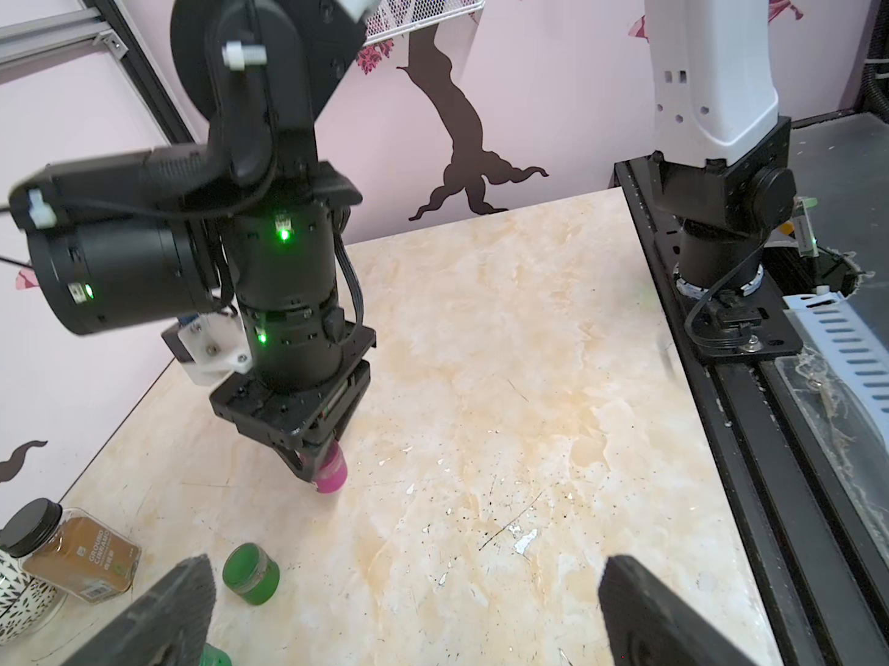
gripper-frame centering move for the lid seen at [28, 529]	30 centimetres to the left, 18 centimetres down.
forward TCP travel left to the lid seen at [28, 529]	17 centimetres.
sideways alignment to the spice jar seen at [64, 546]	28 centimetres to the left.
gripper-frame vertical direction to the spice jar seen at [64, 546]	Down.
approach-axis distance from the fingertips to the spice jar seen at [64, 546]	17 centimetres.
